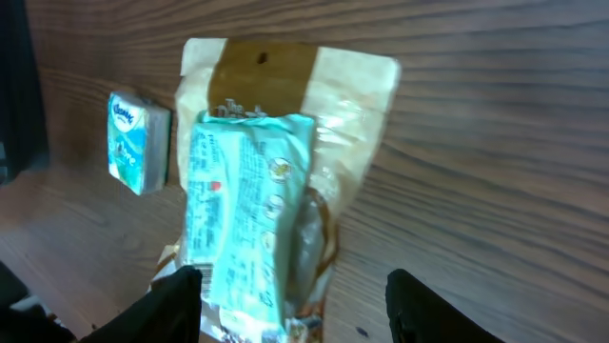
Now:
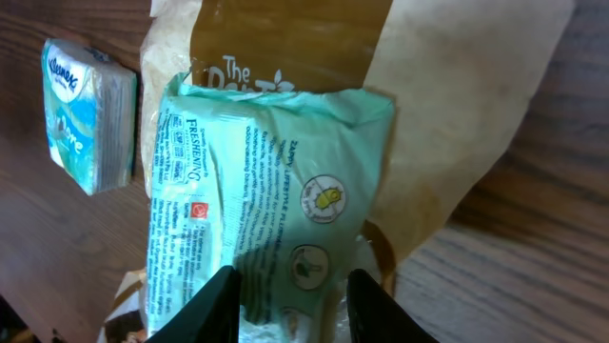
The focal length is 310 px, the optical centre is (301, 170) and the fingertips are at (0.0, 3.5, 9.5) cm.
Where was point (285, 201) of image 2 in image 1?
[260, 173]
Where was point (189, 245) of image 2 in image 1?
[210, 206]
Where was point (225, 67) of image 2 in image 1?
[227, 105]
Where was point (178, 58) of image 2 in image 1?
[200, 101]
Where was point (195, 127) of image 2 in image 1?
[212, 138]
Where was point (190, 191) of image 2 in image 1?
[210, 175]
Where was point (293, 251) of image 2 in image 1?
[265, 199]
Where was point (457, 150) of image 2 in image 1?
[351, 142]
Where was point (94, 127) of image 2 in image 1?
[143, 147]
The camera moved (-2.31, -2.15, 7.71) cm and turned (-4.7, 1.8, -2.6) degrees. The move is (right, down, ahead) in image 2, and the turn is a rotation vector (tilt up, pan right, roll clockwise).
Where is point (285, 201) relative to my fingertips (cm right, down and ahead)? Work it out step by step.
In image 1: (260, 173)
Lens distortion: small
With the camera's turn undone = (260, 173) rotated by (4.7, -1.8, 2.6) degrees = (250, 145)
Parallax in y = 145 − 201 = -56 px
Pixels from centre = 145 − 170 = -25 px
Depth = (focal length × move down − pixels from centre × move ahead) ÷ parallax = (310 × (-2.15) − (-25) × 7.71) ÷ (-56) = (-666.5 − (-192.75)) ÷ (-56) = -473.75 ÷ (-56) = 8.5 cm
Right of the camera = (x − centre x) × depth ÷ focal length = (285 − 301) × 8.5 ÷ 310 = -0.4 cm
Down from the camera = (y − centre y) × depth ÷ focal length = (201 − 170) × 8.5 ÷ 310 = 0.8 cm
Offset = (right, down, depth) − fingertips = (-0.4, 0.8, 8.5) − (0.0, 3.5, 9.5) = (-0.4, -2.7, -1.0) cm
Between the fingers? no
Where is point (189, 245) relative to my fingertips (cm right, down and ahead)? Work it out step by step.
In image 1: (210, 206)
Lens distortion: small
With the camera's turn undone = (210, 206) rotated by (4.7, -1.8, 2.6) degrees = (199, 176)
Parallax in y = 176 − 245 = -69 px
Pixels from centre = 176 − 170 = 6 px
Depth = (focal length × move down − pixels from centre × move ahead) ÷ parallax = (310 × (-2.15) − 6 × 7.71) ÷ (-69) = (-666.5 − 46.26) ÷ (-69) = -712.76 ÷ (-69) = 10.3 cm
Right of the camera = (x − centre x) × depth ÷ focal length = (189 − 301) × 10.3 ÷ 310 = -3.7 cm
Down from the camera = (y − centre y) × depth ÷ focal length = (245 − 170) × 10.3 ÷ 310 = 2.5 cm
Offset = (right, down, depth) − fingertips = (-3.7, 2.5, 10.3) − (0.0, 3.5, 9.5) = (-3.7, -1.0, 0.8) cm
Between the fingers? maybe
